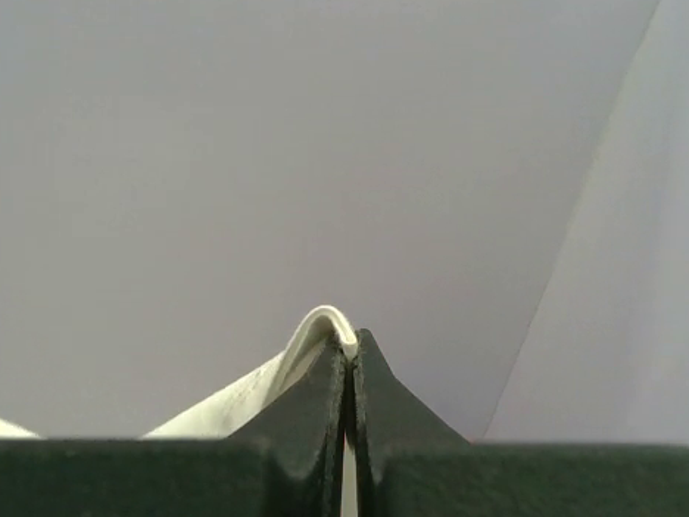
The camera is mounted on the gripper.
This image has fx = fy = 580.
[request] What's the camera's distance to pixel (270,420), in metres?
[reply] 0.086 m.
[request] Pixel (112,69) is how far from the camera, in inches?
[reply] 25.1 in.
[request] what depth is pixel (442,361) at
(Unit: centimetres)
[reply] 80.6 cm, roughly.
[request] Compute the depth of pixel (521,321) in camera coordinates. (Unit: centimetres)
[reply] About 78.6 cm from the camera.
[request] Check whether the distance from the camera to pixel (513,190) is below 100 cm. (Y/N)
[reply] Y
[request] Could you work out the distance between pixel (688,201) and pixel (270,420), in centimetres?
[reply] Roughly 53.4 cm in a straight line.
